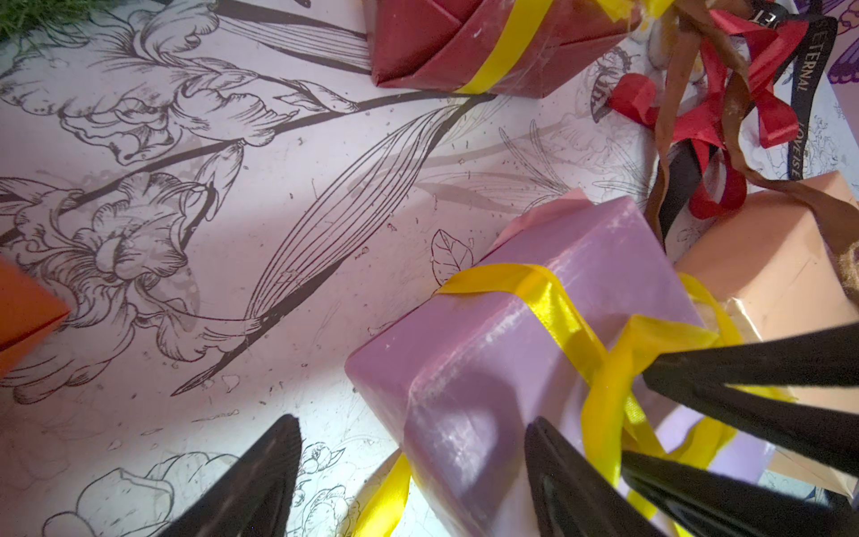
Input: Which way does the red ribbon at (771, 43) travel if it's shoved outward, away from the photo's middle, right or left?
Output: Right.
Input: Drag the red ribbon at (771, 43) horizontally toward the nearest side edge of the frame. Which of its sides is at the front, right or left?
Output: Right.
